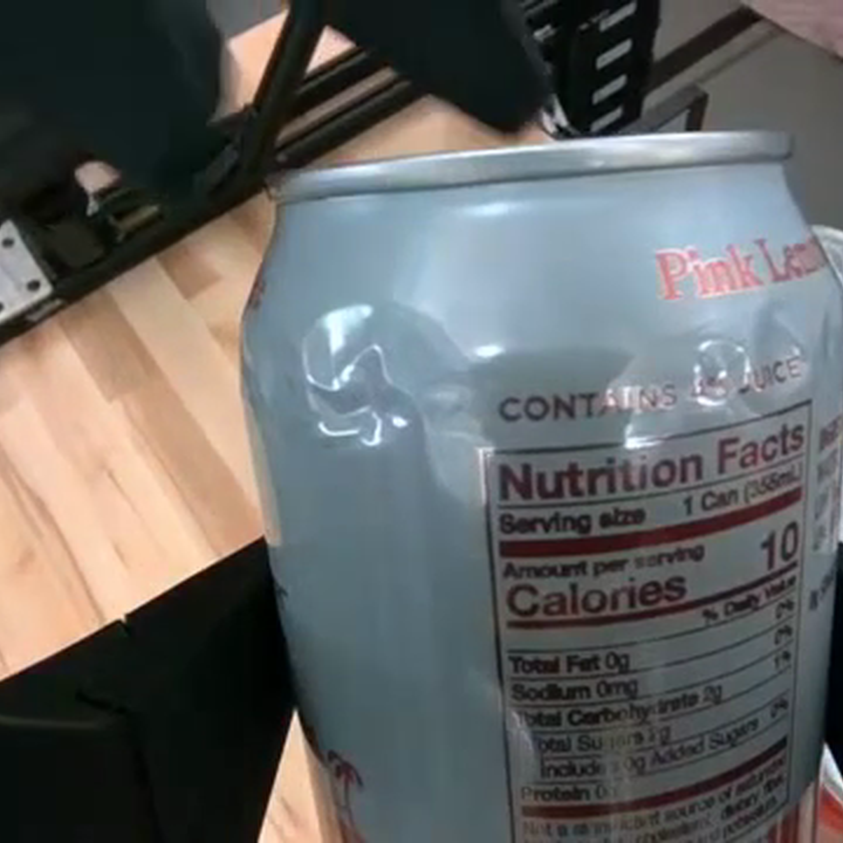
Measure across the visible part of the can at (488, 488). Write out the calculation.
Actual size ≈ 6.0 cm
Edge pixels: (263, 488), (837, 488)
Size in pixels = 837 - 263 = 574 px
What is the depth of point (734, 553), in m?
0.07
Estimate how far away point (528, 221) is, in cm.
6.8
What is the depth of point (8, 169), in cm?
50.1
